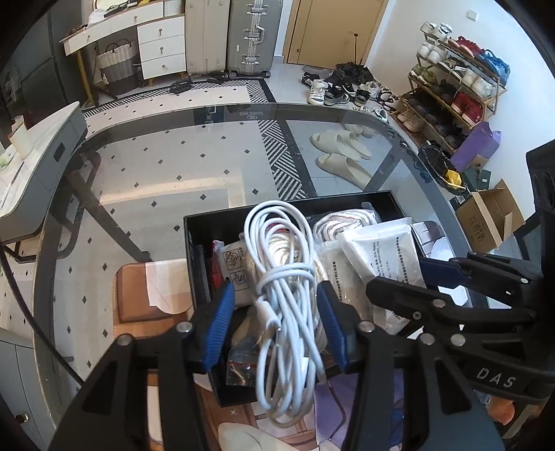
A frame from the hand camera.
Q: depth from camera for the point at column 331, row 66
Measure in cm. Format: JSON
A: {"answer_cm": 167.6}
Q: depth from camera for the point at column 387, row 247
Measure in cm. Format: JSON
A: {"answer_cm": 13.3}
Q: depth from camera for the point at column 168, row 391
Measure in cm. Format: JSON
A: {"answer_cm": 4.2}
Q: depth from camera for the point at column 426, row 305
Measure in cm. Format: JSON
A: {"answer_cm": 8.3}
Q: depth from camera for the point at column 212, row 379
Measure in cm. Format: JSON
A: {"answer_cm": 8.7}
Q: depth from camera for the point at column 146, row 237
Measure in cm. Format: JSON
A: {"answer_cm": 62.9}
